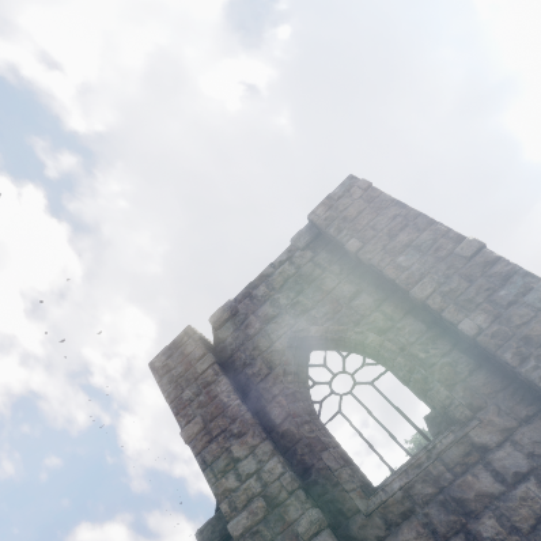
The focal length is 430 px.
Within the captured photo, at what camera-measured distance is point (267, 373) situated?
8.08 metres

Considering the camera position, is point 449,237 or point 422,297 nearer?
point 422,297

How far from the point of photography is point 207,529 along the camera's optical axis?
22.1 ft

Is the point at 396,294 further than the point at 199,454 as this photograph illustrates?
Yes

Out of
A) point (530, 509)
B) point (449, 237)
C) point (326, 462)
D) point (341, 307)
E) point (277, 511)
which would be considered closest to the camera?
point (530, 509)

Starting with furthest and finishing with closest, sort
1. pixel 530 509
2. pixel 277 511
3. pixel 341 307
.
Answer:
pixel 341 307 > pixel 277 511 > pixel 530 509

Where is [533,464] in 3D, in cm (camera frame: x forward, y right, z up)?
(555, 337, -251)

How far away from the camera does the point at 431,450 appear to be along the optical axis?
20.3ft

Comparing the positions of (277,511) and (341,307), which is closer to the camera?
(277,511)

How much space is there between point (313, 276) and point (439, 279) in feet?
8.11

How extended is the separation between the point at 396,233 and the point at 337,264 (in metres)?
1.25

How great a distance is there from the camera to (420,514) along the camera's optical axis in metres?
5.69

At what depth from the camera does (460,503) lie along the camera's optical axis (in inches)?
220

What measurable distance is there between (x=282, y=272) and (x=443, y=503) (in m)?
5.24

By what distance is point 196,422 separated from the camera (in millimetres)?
7730

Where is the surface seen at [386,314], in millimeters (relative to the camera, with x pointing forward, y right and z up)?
(7704, 2013, -817)

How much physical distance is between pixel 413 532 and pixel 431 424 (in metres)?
11.0

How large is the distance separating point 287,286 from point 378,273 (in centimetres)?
188

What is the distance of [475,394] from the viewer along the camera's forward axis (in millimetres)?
6334

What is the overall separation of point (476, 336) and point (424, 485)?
2.27m

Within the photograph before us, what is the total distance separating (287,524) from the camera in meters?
6.01

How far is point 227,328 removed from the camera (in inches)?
362

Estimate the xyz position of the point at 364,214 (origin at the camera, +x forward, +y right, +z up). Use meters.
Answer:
(8.80, 1.81, 1.03)
